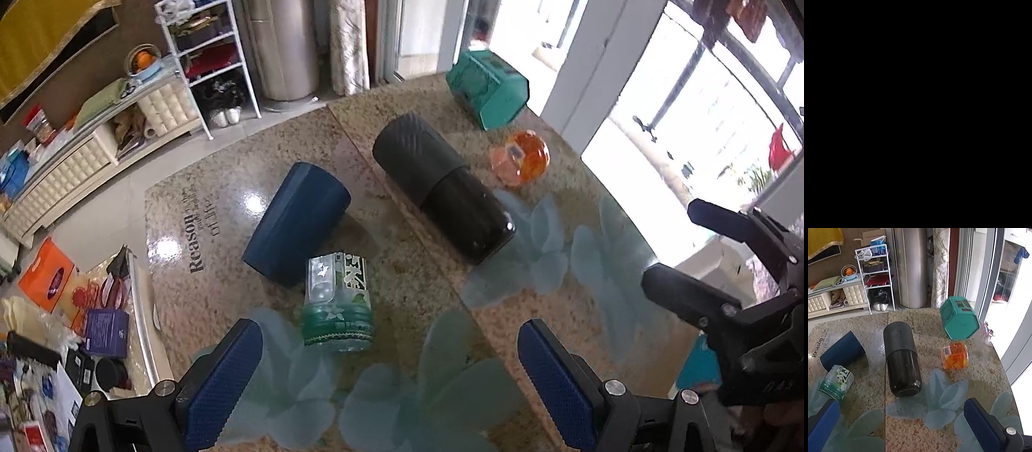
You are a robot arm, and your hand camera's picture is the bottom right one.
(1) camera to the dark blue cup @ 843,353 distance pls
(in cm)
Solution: Depth: 35.9 cm.
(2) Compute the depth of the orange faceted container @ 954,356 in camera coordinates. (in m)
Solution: Maybe 0.321 m.
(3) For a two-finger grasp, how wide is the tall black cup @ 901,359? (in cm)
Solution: 7.1 cm
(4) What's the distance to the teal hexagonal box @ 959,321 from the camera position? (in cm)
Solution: Around 36.7 cm.
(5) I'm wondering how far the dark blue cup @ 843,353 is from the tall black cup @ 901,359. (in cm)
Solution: About 15.7 cm, straight-line.
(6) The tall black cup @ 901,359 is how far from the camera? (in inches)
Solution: About 12.2 in.
